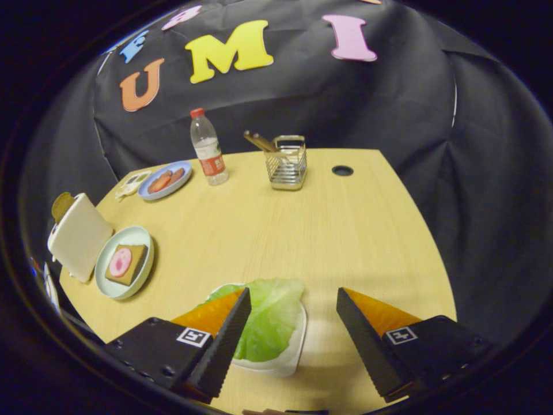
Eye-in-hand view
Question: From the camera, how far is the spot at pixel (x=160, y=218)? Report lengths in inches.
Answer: I'd estimate 15.7in.

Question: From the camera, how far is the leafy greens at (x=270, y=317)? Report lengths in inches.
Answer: I'd estimate 6.8in.

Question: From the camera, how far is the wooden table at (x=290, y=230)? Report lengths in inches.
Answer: I'd estimate 12.4in.

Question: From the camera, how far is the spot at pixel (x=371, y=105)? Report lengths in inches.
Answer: I'd estimate 19.9in.

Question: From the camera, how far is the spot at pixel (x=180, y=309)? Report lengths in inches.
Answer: I'd estimate 8.1in.

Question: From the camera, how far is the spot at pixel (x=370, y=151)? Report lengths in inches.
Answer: I'd estimate 20.3in.

